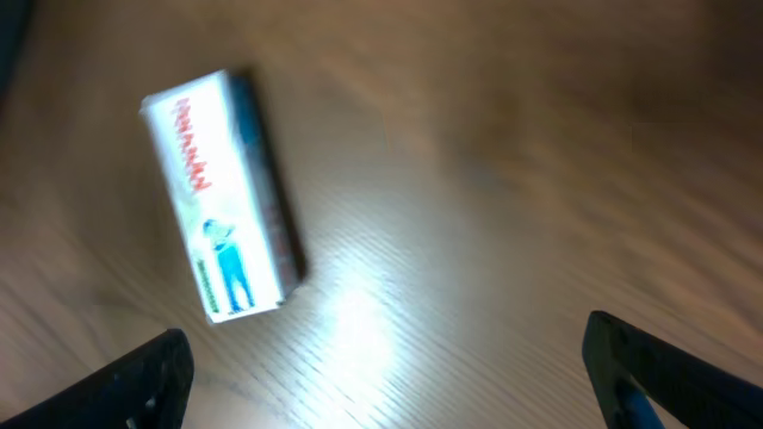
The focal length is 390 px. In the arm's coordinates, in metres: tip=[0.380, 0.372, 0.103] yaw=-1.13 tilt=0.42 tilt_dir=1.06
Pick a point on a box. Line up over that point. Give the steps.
Box: pixel (199, 117)
Where the gripper would land: (431, 262)
Gap right in the picture ≈ -0.113 m
Gap up in the picture ≈ 0.073 m
Picture right, in the arm's axes = (cos(yaw), sin(yaw)) = (cos(-1.13), sin(-1.13)) = (0.427, -0.904)
Picture up, in the arm's axes = (-sin(yaw), cos(yaw)) = (0.904, 0.427)
Move = gap right × picture right + gap up × picture up = -0.113 × (0.427, -0.904) + 0.073 × (0.904, 0.427) = (0.018, 0.133) m
Goal = tip + move = (0.380, 0.372) + (0.018, 0.133) = (0.398, 0.505) m
Distance to move = √(0.018² + 0.133²) = 0.134 m
Lined up already (within 0.02 m)? 0.134 ≥ 0.02, so no
